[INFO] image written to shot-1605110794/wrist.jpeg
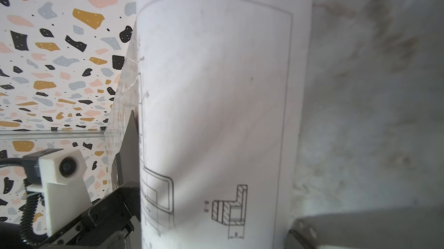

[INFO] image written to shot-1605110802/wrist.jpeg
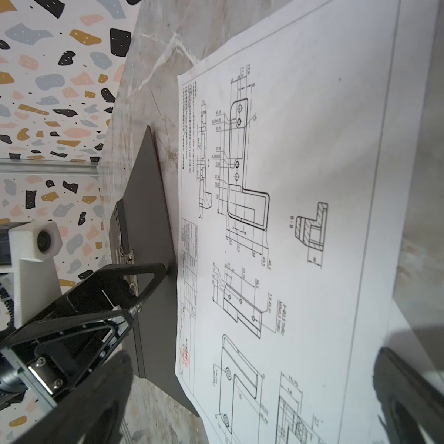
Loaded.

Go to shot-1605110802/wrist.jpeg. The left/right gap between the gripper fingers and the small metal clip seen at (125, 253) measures 230 millimeters to the left.
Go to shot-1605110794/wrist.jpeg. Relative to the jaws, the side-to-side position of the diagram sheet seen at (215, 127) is 6 millimeters to the right.
